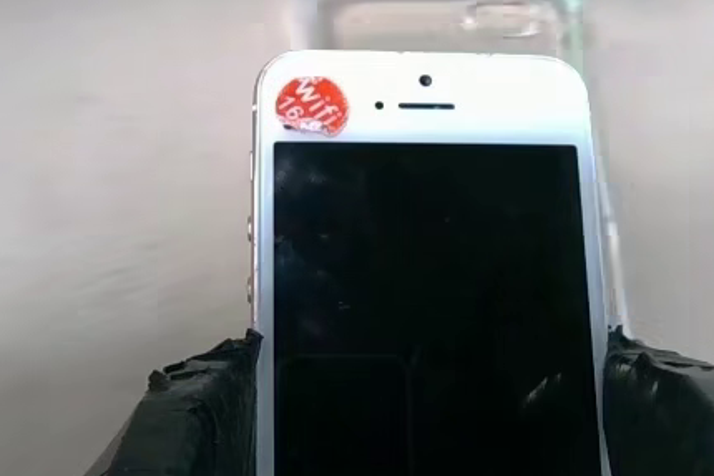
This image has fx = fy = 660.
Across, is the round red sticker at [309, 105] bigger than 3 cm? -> no
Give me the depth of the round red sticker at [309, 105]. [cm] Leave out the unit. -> 11.1
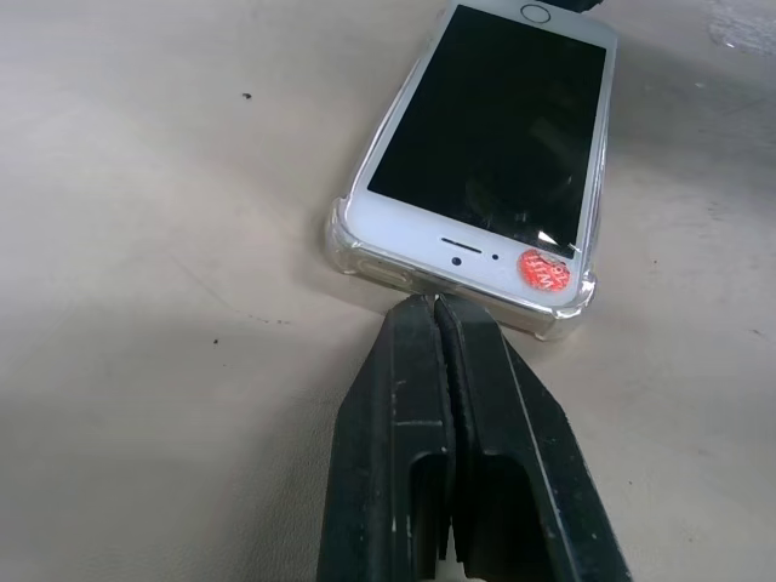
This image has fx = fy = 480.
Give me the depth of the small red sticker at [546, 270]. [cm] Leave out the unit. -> 10.8
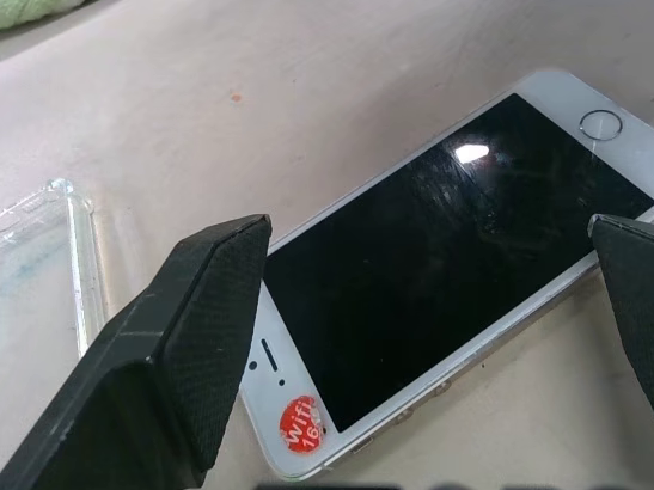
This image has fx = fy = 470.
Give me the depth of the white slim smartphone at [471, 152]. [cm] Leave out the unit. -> 12.8
